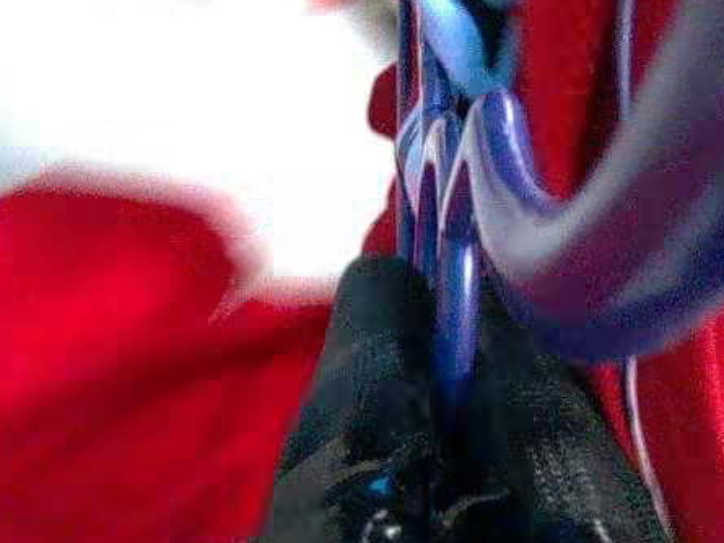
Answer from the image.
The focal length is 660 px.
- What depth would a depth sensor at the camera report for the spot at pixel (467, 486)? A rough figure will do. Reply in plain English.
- Maybe 6 centimetres.
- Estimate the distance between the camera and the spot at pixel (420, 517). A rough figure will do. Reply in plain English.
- It's about 6 centimetres away.
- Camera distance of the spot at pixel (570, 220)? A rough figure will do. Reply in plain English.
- It's roughly 6 centimetres from the lens.
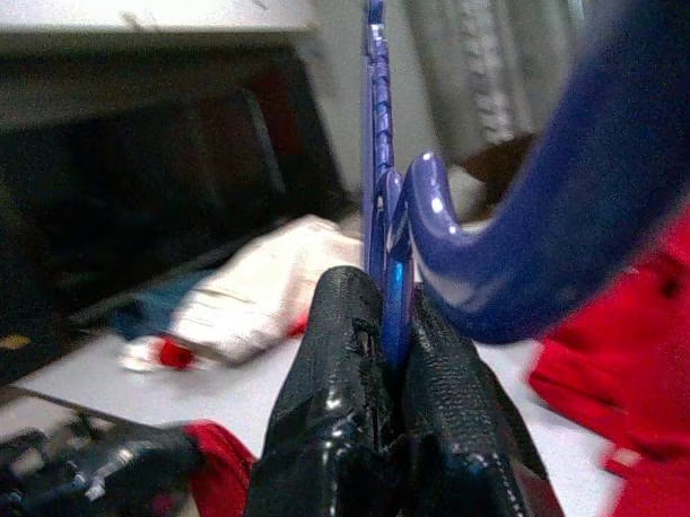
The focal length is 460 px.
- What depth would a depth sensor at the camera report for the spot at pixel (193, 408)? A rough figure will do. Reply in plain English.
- Maybe 54 centimetres.
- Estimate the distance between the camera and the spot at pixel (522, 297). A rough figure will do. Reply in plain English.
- It's about 5 centimetres away.
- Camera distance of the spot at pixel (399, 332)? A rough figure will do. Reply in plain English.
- It's roughly 7 centimetres from the lens.
